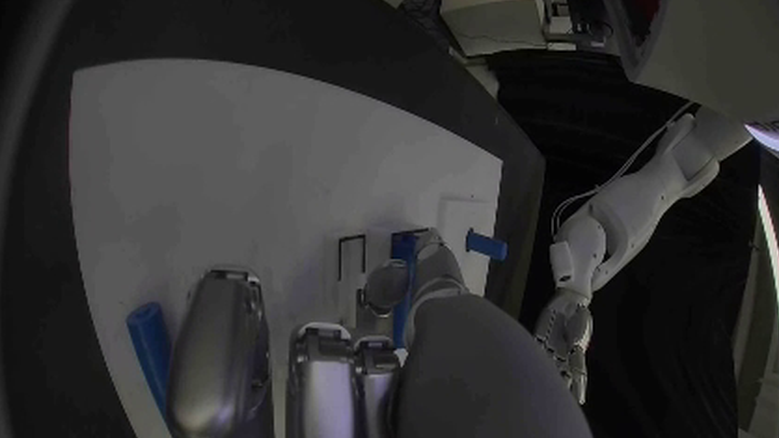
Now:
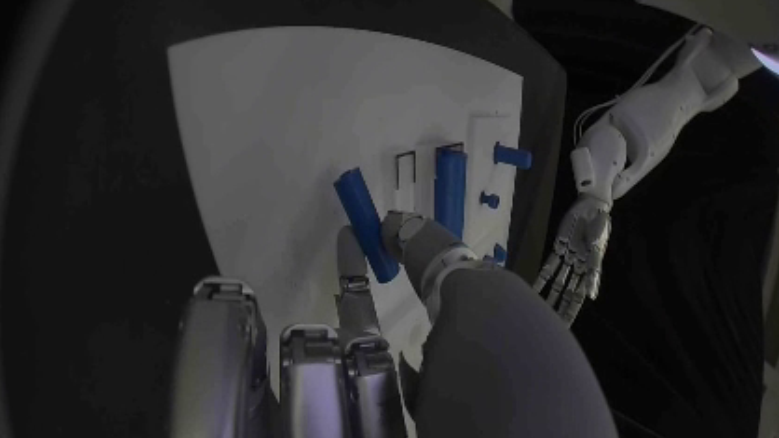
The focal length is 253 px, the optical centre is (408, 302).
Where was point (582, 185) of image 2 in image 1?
[561, 280]
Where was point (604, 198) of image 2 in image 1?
[584, 292]
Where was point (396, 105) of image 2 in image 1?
[349, 175]
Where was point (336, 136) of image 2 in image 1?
[265, 205]
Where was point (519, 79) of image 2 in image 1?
[498, 162]
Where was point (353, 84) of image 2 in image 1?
[295, 143]
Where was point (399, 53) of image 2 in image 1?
[361, 113]
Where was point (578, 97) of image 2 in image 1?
[556, 188]
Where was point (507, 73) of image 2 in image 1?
[486, 155]
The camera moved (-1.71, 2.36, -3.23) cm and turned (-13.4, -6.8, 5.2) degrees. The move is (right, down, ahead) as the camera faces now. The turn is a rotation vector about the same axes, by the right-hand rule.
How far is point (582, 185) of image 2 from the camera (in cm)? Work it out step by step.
Same point in image 1: (561, 280)
Lens distortion: too large to triangulate
Depth by eye ≈ 36.6 cm
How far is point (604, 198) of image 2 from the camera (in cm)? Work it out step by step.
Same point in image 1: (584, 292)
Lens distortion: too large to triangulate
Depth by eye ≈ 34.7 cm
